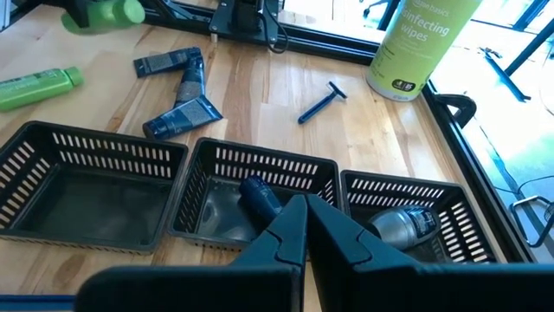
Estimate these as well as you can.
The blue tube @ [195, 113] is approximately 0.035 metres in width.
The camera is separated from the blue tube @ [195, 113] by 0.372 metres.
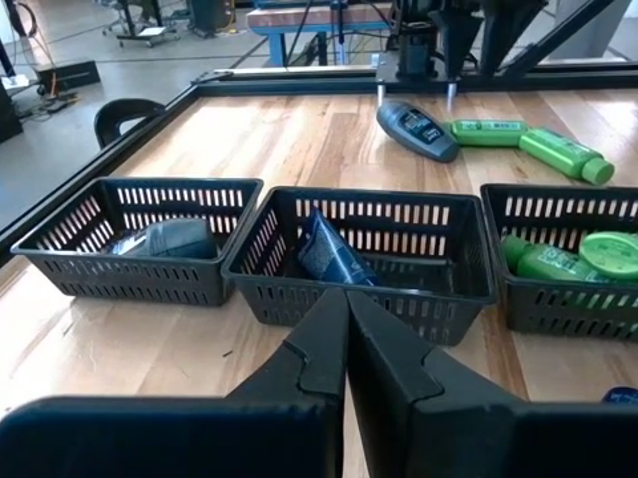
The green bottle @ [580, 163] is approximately 0.035 metres in width.
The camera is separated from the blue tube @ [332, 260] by 0.302 metres.
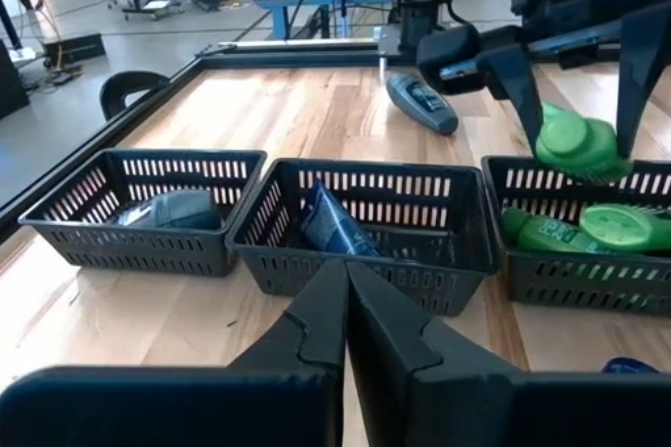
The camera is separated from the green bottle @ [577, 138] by 0.237 metres.
